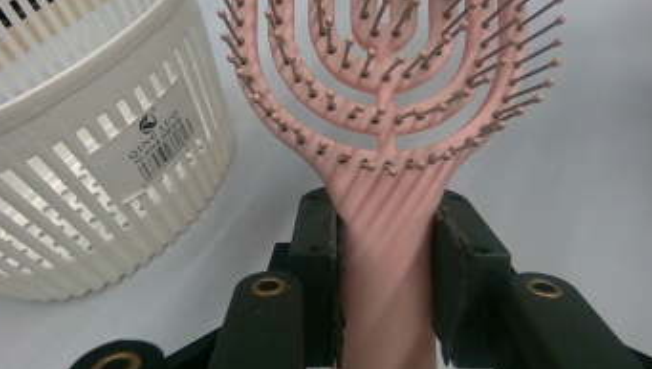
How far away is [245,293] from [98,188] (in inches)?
4.67

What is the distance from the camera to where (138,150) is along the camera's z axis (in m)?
0.161

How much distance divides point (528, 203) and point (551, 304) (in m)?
0.161

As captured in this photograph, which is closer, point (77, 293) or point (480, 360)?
point (480, 360)

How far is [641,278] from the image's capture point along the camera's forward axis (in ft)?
0.585

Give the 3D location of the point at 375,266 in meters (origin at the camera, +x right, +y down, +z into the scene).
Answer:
(0.010, 0.016, 0.082)

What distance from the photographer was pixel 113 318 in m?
0.189

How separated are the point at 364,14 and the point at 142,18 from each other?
9.9cm

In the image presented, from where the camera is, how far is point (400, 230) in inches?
3.16

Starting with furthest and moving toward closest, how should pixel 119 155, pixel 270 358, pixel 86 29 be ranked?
pixel 86 29, pixel 119 155, pixel 270 358

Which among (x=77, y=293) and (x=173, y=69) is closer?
(x=173, y=69)

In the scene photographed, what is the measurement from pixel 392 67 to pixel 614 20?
12.67 inches

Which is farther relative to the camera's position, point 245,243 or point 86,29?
point 86,29

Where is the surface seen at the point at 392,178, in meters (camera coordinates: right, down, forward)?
(0.013, -0.001, 0.078)

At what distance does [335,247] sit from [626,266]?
0.173 meters

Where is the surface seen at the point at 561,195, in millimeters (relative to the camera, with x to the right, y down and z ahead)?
(123, 6, 210)

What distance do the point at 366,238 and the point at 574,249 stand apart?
0.513 ft

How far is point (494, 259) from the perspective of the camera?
72 mm

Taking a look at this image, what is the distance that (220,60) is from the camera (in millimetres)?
318

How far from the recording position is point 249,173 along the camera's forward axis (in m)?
0.241

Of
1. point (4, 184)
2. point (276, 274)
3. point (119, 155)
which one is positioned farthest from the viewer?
point (119, 155)

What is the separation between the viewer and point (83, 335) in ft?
0.607

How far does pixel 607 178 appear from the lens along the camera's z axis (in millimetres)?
214
